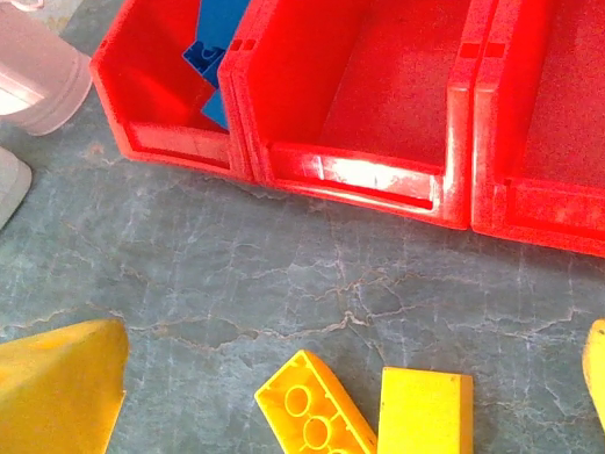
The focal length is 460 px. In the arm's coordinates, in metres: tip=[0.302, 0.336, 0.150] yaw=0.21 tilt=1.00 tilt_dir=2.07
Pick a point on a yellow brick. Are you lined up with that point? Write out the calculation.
Yellow brick: at (426, 413)
Where the gripper would land if lowered vertically: (464, 373)
Error right in the picture ≈ -0.015 m
Error up in the picture ≈ -0.014 m
Picture right, in the arm's axes = (cos(yaw), sin(yaw)) = (cos(0.21), sin(0.21)) = (0.978, 0.208)
Picture up, in the arm's axes = (-sin(yaw), cos(yaw)) = (-0.208, 0.978)
Move = error right × picture right + error up × picture up = -0.015 × (0.978, 0.208) + (-0.014) × (-0.208, 0.978) = (-0.012, -0.017) m
Target = tip + move = (0.302, 0.336) + (-0.012, -0.017) = (0.290, 0.319) m
Distance to move = √((-0.012)² + (-0.017)²) = 0.021 m
Lined up (within 0.02 m)? 0.021 ≥ 0.02, so no
